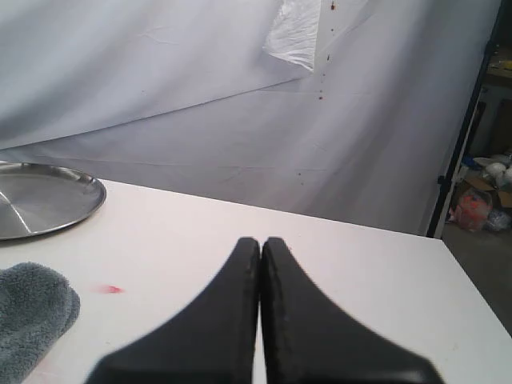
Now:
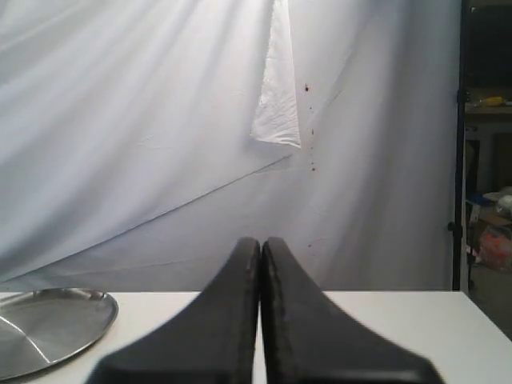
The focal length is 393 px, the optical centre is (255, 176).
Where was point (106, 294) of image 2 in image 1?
[95, 179]
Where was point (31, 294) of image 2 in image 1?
[19, 164]
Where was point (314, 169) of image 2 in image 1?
[320, 97]
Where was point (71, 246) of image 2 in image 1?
[61, 129]
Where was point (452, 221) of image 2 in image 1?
[443, 175]
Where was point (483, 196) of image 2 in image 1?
[473, 159]
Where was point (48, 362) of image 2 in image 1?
[29, 232]
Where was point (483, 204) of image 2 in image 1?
[472, 167]
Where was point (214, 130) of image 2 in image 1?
[226, 35]
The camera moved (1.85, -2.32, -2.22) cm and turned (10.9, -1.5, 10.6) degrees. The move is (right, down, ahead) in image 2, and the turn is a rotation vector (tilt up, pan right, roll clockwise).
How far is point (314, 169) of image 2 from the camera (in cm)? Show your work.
In image 1: (320, 97)
Lens distortion: small
With the camera's turn undone = (320, 97) rotated by (-10.9, 1.5, -10.6) degrees = (320, 161)
Parallax in y = 161 - 169 = -8 px, too small to triangulate
Depth ~ 122.9 cm
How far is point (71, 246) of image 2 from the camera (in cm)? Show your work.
In image 1: (61, 129)
Lens distortion: small
With the camera's turn undone = (61, 129) rotated by (-10.9, 1.5, -10.6) degrees = (74, 239)
Parallax in y = 239 - 246 = -7 px, too small to triangulate
Depth ~ 123.8 cm
